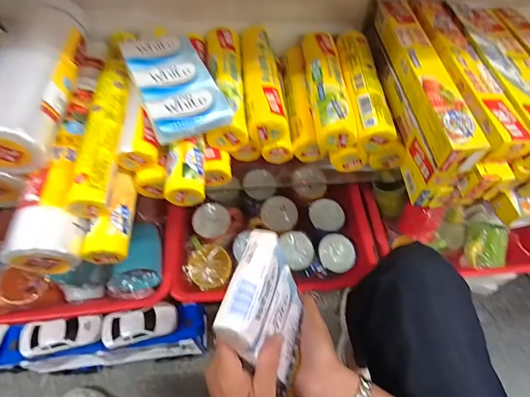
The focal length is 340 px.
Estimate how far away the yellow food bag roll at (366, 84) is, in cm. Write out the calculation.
Endpoints: (344, 32), (381, 149)
True size ≈ 19.0 cm
Apparent size = sqrt((381 - 344)^2 + (149 - 32)^2) = 123 px
Depth = focal length * true size / apparent size = 340 * 19.0 / 123 = 52.5 cm
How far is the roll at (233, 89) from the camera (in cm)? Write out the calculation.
Endpoints: (227, 28), (227, 152)
True size ≈ 19.0 cm
Apparent size = 152 - 28 = 124 px
Depth = focal length * true size / apparent size = 340 * 19.0 / 124 = 52.1 cm
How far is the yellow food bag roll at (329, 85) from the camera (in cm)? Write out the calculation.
Endpoints: (315, 32), (340, 148)
True size ≈ 18.3 cm
Apparent size = sqrt((340 - 315)^2 + (148 - 32)^2) = 119 px
Depth = focal length * true size / apparent size = 340 * 18.3 / 119 = 52.3 cm
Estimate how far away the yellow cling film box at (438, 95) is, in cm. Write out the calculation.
Endpoints: (377, 4), (470, 166)
True size ≈ 26.9 cm
Apparent size = sqrt((470 - 377)^2 + (166 - 4)^2) = 187 px
Depth = focal length * true size / apparent size = 340 * 26.9 / 187 = 48.9 cm
